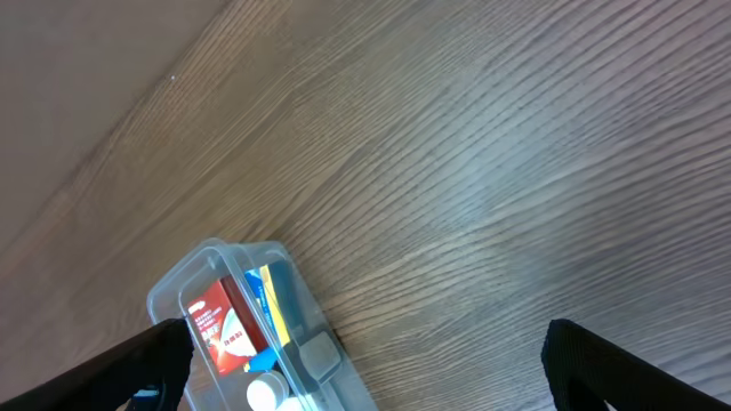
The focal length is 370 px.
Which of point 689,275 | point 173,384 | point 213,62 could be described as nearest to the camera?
point 173,384

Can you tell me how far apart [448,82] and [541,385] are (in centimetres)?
28.4

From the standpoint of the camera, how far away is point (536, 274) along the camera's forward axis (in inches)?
12.63

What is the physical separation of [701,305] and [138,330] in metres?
0.662

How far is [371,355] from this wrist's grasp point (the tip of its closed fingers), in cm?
32.2

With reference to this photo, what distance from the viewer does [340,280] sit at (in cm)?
40.4

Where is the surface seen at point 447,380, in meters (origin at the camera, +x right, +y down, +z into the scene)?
(0.082, 0.171, 0.358)

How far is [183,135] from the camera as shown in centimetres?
49.8

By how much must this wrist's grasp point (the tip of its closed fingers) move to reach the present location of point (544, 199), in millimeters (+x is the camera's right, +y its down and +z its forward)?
(156, -39, 221)

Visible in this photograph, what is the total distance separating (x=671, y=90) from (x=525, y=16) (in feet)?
0.411

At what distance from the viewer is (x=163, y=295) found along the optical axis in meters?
0.387

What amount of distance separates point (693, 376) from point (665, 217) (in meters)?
0.121

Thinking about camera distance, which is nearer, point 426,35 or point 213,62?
point 426,35

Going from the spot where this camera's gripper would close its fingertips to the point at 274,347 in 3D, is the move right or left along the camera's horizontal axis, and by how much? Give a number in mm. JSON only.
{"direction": "left", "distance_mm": 81}

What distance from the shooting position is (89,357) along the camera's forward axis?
2.005 ft

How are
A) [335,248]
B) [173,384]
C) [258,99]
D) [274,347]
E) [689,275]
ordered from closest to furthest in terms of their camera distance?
[173,384], [689,275], [274,347], [335,248], [258,99]

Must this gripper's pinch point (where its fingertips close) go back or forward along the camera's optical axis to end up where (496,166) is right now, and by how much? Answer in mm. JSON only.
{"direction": "forward", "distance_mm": 236}

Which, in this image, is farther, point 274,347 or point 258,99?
point 258,99

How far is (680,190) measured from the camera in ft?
0.905

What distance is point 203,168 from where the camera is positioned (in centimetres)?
48.4

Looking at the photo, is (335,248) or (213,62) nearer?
(335,248)

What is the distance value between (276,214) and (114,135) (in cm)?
32.4

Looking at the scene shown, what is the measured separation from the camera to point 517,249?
0.326 metres

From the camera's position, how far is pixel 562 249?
311 millimetres

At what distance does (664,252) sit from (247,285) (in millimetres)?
359

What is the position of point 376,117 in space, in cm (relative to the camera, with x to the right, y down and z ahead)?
(1.4, -8.9, 37.8)

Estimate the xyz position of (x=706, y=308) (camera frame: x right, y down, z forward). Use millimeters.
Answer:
(255, 78, 272)
